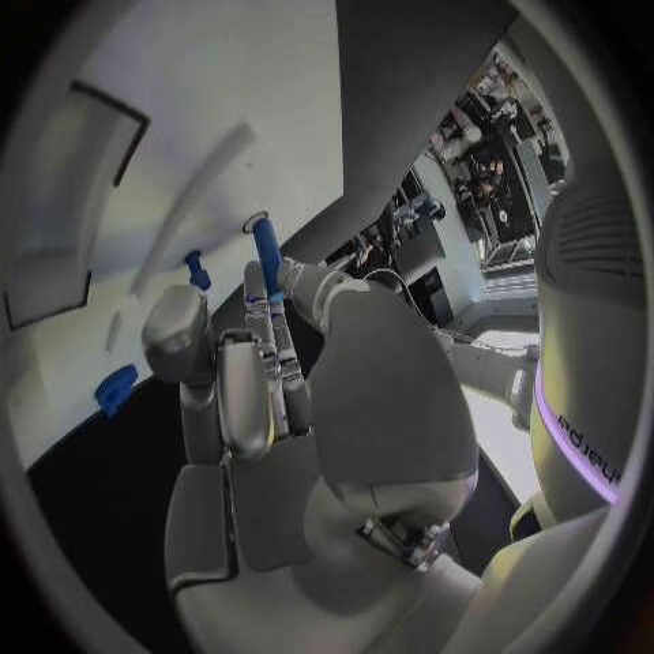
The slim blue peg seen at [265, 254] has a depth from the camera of 0.123m.
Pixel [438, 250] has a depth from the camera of 1.283m.
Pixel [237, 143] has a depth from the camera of 0.063m.
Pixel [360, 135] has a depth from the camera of 0.118m.
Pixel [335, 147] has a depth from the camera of 0.114m.
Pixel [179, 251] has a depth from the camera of 0.088m.
